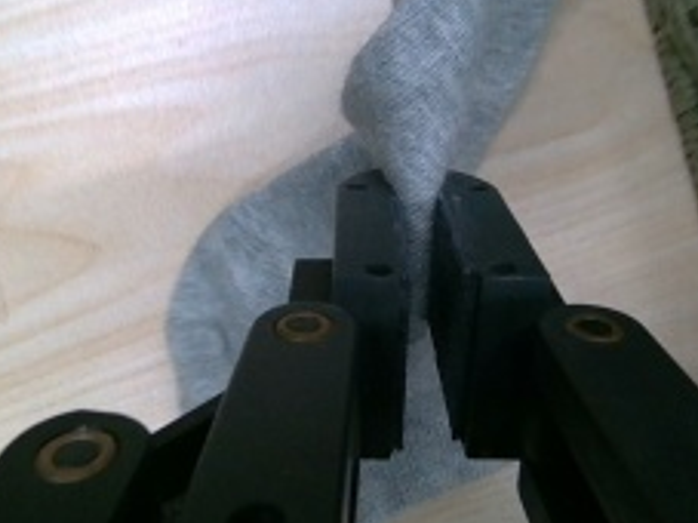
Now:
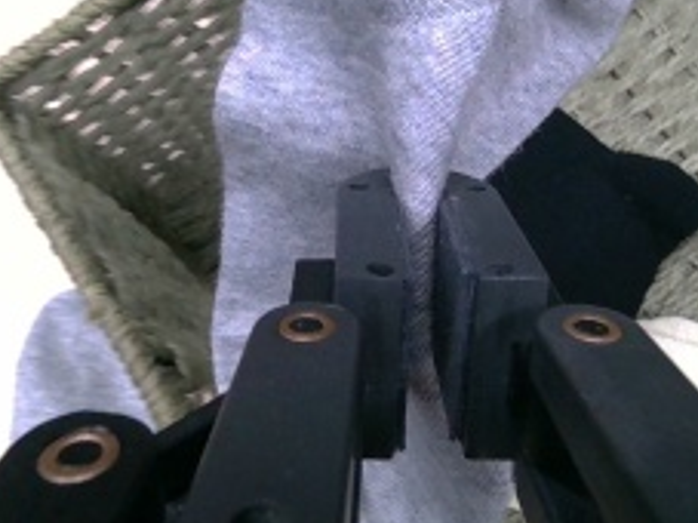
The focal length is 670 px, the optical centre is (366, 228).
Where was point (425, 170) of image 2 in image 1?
moved
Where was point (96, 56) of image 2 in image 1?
out of view
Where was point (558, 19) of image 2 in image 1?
moved
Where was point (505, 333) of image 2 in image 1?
on the gripper
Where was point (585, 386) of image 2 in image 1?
on the gripper
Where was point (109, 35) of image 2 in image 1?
out of view
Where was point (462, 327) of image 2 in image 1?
on the gripper
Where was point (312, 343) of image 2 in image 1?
on the gripper
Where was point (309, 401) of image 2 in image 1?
on the gripper
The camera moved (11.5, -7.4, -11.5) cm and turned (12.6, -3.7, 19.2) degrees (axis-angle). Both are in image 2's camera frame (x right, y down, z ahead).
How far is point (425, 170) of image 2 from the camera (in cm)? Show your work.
Match in image 1: it moved, so can't triangulate
Depth ≈ 10.7 cm
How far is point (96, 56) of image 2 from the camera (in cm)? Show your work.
Match in image 1: out of view, so can't triangulate
Depth ≈ 18.2 cm
